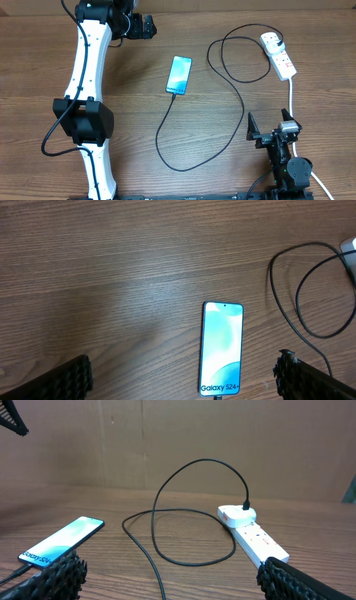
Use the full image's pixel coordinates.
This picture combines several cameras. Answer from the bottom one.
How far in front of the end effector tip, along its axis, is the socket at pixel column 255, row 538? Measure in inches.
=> 9.1 inches in the pointing direction.
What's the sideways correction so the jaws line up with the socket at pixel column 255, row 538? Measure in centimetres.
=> My estimate is 16.1 centimetres to the right.
